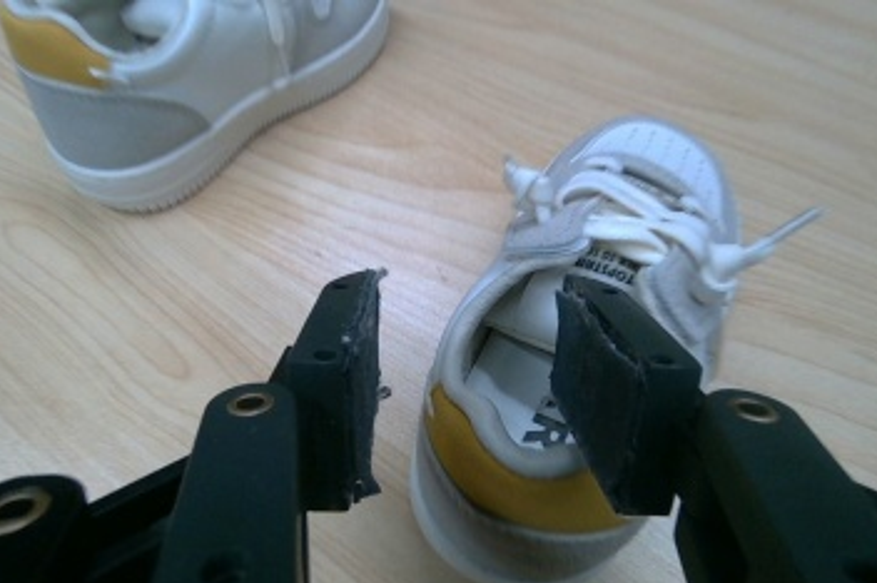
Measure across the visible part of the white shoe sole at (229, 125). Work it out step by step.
True span ≈ 13.3 cm
Edges: (81, 192), (371, 61)
Apparent span = √((371 - 81)² + (192 - 61)²) = 318 px
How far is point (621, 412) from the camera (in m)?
0.079
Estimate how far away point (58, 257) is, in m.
0.200
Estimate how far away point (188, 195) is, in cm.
21.2
